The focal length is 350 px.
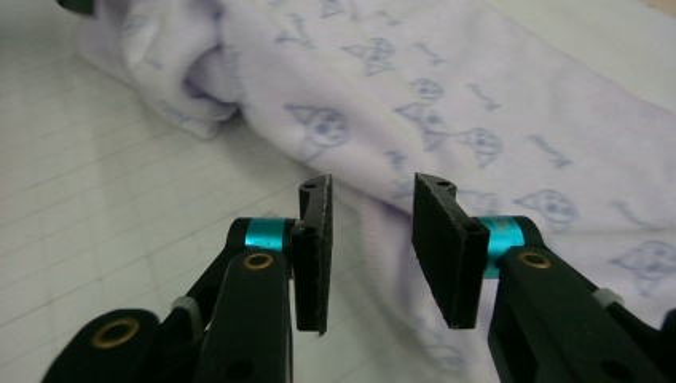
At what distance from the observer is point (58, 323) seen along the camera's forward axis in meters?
0.159

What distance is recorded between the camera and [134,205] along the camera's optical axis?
19.1 cm

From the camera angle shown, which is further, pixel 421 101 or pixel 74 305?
pixel 421 101

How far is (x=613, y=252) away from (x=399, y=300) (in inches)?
4.25

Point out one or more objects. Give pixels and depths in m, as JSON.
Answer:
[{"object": "garment", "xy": [447, 120], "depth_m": 0.215}]

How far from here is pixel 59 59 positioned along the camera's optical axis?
26.5cm

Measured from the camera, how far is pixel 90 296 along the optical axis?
0.165 meters

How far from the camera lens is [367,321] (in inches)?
6.04

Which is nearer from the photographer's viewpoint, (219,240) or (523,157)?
(219,240)

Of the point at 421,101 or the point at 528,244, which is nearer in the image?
the point at 528,244

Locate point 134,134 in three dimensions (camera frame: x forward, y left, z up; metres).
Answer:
(0.220, 0.129, 0.036)

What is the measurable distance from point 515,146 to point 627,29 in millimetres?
157

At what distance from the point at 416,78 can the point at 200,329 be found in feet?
0.706

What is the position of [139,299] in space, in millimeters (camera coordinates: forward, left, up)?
(163, 94, -51)

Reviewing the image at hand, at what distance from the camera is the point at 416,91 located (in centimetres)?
22.9

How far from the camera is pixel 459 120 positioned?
0.214 m

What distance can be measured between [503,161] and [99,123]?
0.254 meters

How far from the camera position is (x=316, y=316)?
0.080 metres
